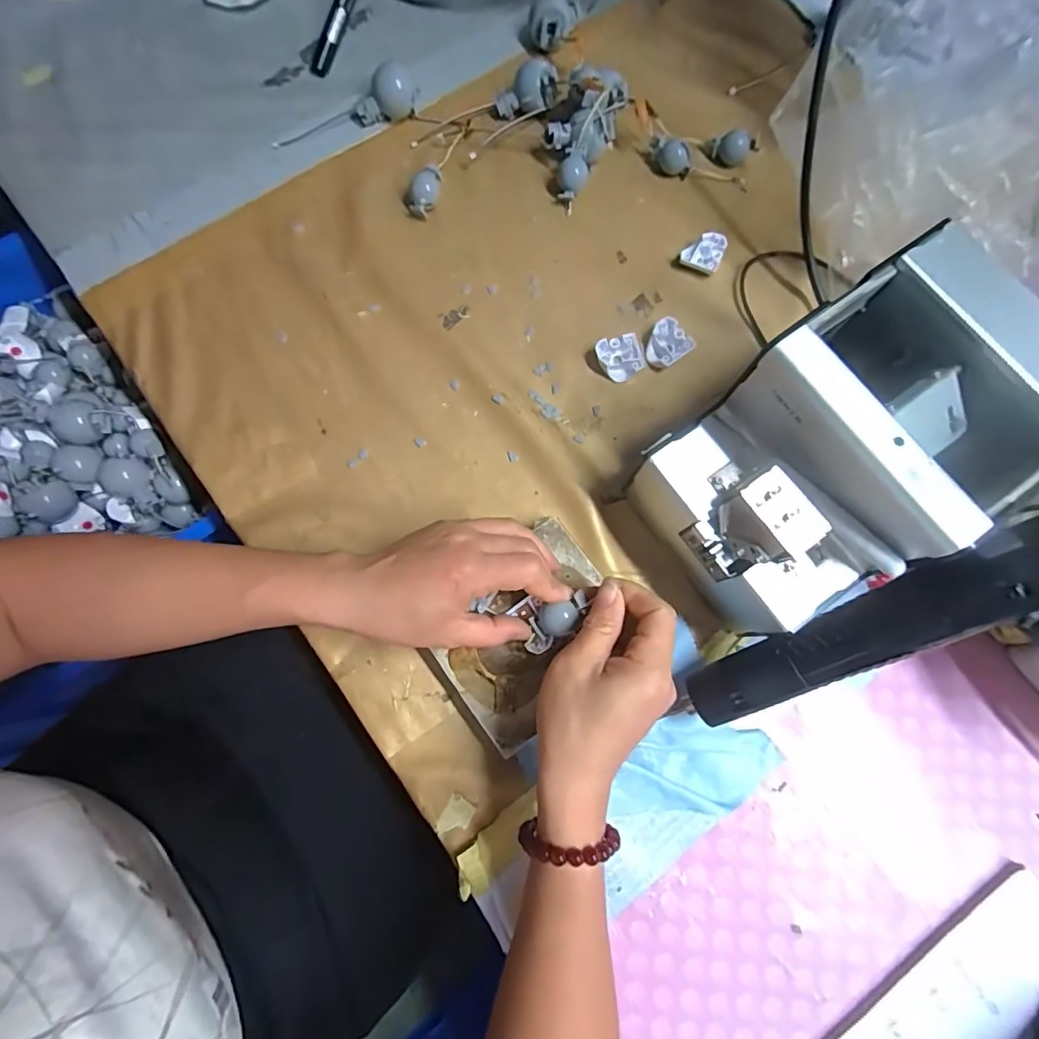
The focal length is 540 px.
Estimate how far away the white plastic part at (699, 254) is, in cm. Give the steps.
Edge pixels: (713, 231), (697, 272)
Real size ≈ 3.6 cm
Size in the image = √((713 - 697)² + (272 - 231)²) = 44 px
Distance from the camera = focal length · real size / size in the image = 540 · 3.6 / 44 = 44.2 cm
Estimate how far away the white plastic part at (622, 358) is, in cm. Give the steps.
Edge pixels: (596, 363), (644, 353)
Real size ≈ 3.6 cm
Size in the image = √((644 - 596)² + (363 - 353)²) = 49 px
Distance from the camera = focal length · real size / size in the image = 540 · 3.6 / 49 = 39.7 cm
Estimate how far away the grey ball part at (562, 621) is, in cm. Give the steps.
Edge pixels: (538, 619), (580, 619)
Real size ≈ 2.5 cm
Size in the image = 580 - 538 = 42 px
Distance from the camera = focal length · real size / size in the image = 540 · 2.5 / 42 = 32.1 cm
